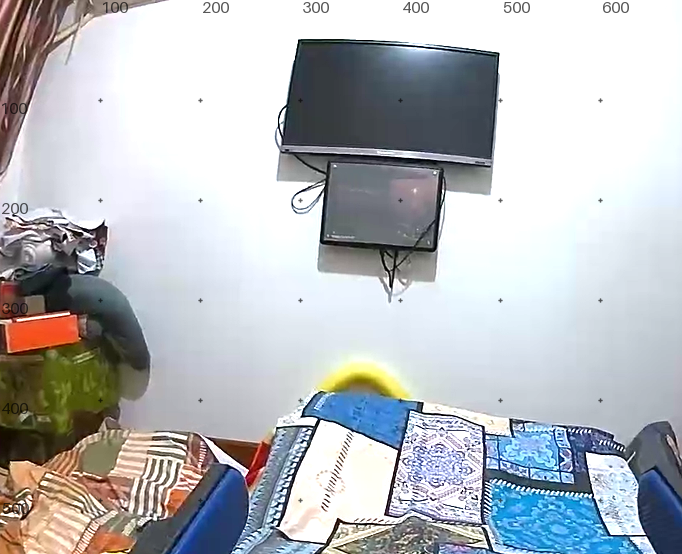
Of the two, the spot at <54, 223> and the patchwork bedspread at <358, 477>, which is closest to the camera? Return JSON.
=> {"answer": "patchwork bedspread at <358, 477>"}
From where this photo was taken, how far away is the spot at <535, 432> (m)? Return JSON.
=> {"answer_m": 0.92}
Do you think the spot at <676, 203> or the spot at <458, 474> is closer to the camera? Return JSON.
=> {"answer": "spot at <458, 474>"}
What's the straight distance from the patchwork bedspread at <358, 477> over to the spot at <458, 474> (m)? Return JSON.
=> {"answer_m": 0.19}
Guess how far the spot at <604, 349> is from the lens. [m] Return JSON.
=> {"answer_m": 1.55}
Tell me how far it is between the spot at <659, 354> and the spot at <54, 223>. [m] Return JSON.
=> {"answer_m": 2.37}
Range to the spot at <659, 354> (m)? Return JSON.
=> {"answer_m": 1.52}
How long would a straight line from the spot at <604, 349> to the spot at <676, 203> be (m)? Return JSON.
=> {"answer_m": 0.66}
